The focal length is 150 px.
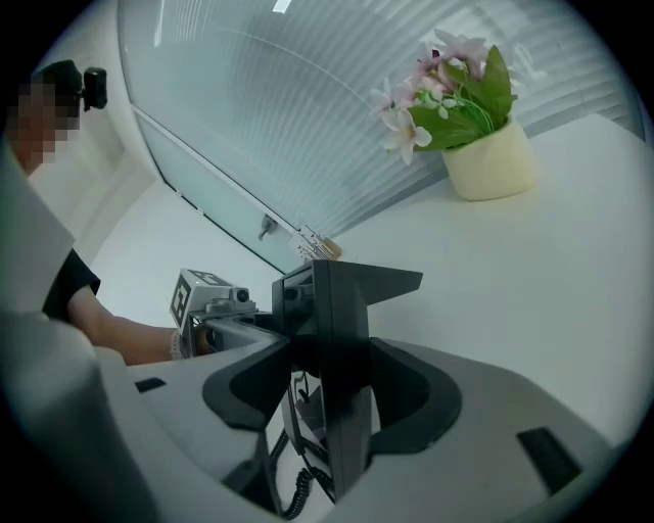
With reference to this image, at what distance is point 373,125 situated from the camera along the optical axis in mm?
247

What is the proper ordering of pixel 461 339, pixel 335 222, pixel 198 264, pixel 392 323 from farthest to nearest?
pixel 198 264 → pixel 335 222 → pixel 392 323 → pixel 461 339

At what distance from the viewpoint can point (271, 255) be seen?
4.068ft

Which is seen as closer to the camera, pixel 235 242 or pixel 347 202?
pixel 347 202

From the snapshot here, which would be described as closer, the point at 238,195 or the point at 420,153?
the point at 420,153

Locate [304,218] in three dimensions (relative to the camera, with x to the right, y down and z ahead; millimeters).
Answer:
(-97, -168, 603)

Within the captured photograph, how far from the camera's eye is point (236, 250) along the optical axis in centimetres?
135.9

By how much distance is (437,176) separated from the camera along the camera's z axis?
26.2cm

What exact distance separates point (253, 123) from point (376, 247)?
0.489m

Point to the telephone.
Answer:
(336, 297)

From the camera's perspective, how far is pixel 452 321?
116 millimetres

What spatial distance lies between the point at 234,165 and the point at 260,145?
0.203 meters

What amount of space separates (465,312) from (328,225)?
512mm

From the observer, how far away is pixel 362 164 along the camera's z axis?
33.5 cm

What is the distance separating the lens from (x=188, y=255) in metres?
1.175

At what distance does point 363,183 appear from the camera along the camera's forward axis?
37.6 cm

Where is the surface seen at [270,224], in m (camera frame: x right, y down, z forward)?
(-0.294, -0.182, 0.747)

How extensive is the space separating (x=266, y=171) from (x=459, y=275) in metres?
0.599
